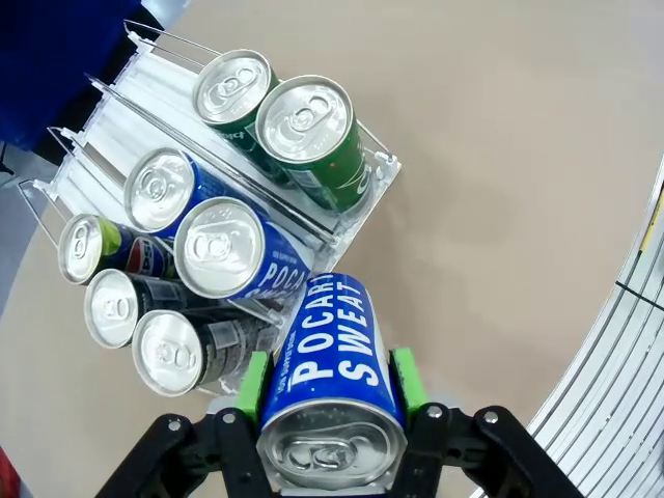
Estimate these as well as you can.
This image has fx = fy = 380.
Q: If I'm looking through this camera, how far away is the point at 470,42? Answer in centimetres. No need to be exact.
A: 32cm
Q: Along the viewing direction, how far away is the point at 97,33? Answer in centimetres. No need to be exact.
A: 42cm
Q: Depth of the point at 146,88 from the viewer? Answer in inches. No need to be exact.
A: 15in
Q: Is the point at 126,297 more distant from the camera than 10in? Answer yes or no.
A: no
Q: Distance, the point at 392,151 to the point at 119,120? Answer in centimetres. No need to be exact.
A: 33cm
